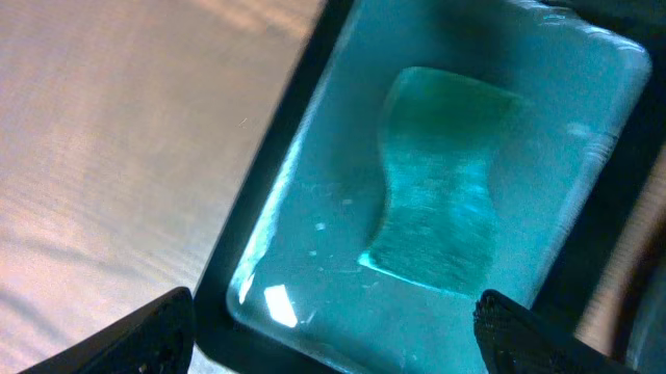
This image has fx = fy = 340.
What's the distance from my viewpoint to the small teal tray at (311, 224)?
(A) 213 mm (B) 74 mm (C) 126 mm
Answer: A
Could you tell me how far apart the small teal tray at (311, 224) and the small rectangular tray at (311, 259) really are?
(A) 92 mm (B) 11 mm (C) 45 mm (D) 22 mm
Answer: D
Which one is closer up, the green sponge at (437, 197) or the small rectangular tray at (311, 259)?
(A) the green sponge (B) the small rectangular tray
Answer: A
